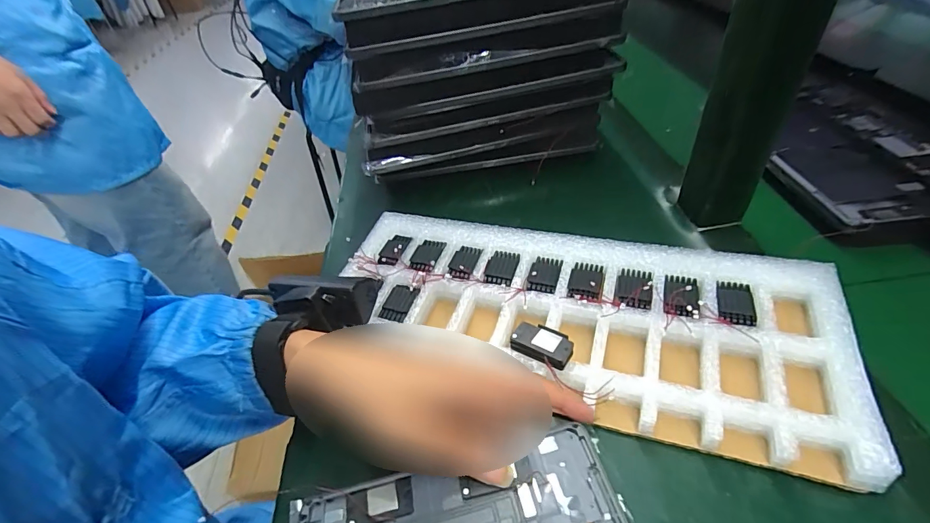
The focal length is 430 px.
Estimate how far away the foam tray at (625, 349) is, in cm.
32.9
